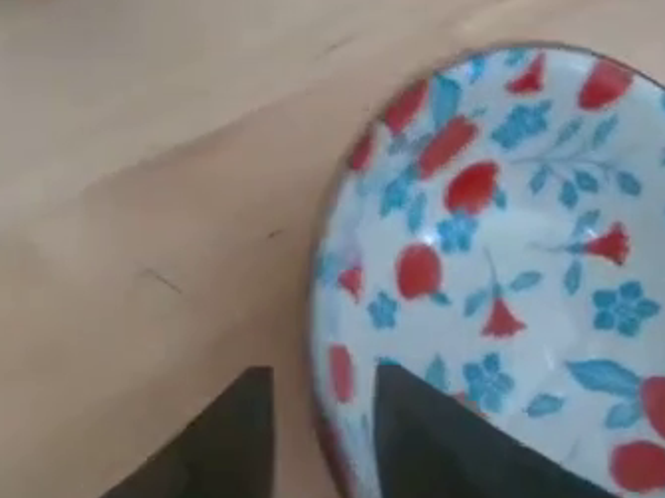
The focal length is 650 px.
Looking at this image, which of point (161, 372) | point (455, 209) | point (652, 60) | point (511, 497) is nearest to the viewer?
point (511, 497)

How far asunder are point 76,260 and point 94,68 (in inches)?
1.88

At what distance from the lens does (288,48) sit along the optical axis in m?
0.177

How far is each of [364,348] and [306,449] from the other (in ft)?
0.096

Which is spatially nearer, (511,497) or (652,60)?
(511,497)

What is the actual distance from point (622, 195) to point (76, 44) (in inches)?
5.41

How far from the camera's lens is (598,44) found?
225 millimetres

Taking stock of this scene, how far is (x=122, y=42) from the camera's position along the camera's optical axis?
15.8 cm

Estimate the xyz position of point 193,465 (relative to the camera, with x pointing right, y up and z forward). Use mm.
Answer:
(-15, -23, 67)

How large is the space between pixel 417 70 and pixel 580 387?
99 mm

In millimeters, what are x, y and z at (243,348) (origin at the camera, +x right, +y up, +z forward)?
(-22, -24, 155)

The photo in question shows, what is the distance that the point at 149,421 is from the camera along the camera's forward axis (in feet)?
0.466

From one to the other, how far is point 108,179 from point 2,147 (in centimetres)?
2.4

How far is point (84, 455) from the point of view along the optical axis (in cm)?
13.5

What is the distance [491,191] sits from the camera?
6.67 inches

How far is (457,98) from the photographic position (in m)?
0.135

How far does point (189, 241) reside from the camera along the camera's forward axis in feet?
0.507

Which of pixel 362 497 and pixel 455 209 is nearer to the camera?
pixel 362 497

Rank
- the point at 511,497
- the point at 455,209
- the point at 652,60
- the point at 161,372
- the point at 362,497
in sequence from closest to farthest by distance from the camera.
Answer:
the point at 511,497
the point at 362,497
the point at 161,372
the point at 455,209
the point at 652,60

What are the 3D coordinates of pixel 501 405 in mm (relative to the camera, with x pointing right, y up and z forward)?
(44, -41, 172)

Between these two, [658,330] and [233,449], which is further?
[658,330]

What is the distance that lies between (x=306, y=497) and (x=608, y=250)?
99mm

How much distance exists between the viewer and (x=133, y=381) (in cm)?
14.3
